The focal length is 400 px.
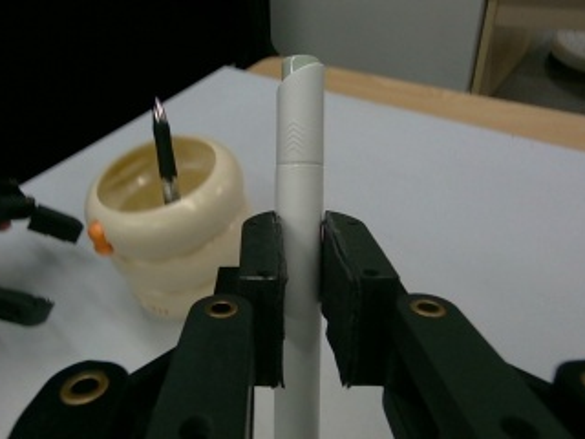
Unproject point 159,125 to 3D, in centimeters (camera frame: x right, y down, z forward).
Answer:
(-8.8, -6.2, 25.7)

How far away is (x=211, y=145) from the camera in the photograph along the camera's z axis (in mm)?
260

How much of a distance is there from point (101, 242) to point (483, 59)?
4.747 ft

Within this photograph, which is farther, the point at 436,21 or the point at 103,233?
the point at 436,21

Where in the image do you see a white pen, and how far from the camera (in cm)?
(298,183), 9.7 cm

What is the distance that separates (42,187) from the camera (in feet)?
1.395

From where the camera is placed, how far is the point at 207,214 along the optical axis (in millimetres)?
227

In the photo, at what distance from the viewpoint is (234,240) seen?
25.1 centimetres

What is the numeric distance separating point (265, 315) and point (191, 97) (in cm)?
52.5

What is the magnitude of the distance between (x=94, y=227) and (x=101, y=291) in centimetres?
10.9

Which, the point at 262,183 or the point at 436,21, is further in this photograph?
the point at 436,21

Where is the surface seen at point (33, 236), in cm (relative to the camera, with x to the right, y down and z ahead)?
(-25.3, 1.7, 37.0)

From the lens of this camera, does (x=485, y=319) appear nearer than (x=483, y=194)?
Yes

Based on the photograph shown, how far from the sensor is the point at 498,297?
26.6cm

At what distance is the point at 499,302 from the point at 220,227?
18.4cm

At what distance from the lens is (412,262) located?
29.3 centimetres

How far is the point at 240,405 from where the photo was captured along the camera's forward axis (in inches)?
1.89

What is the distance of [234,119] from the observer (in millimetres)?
482
